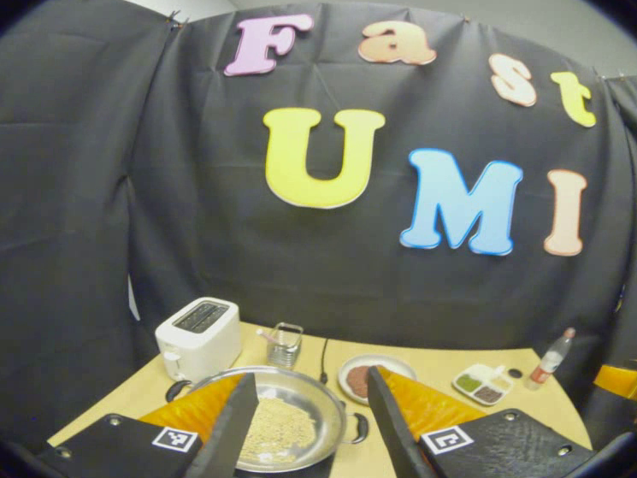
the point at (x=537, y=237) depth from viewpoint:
27 inches
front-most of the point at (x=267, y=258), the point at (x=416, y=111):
the point at (x=416, y=111)
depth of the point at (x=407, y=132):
28 inches
